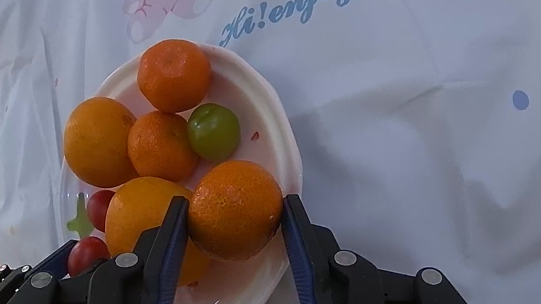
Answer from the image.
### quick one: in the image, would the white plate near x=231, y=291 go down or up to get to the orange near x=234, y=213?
up

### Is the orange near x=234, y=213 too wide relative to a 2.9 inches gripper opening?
Nope

